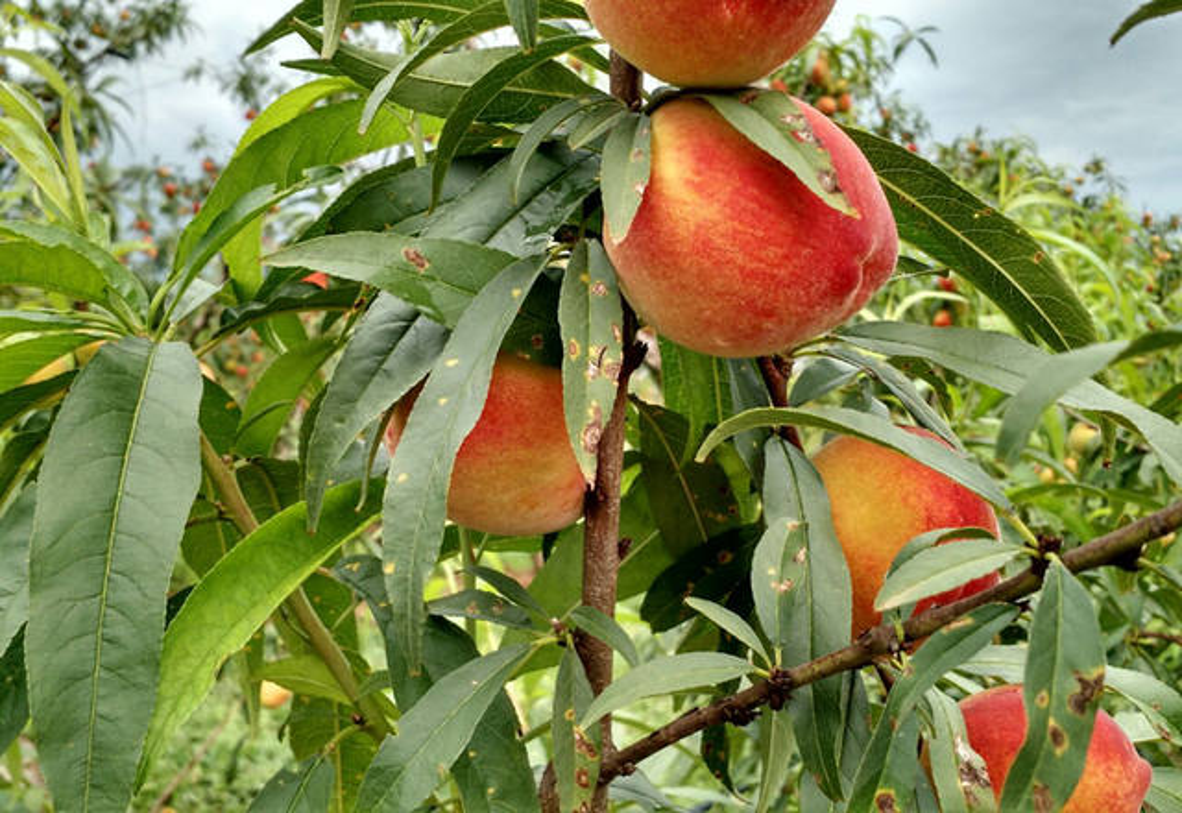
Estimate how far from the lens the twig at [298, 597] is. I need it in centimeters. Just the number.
50.1
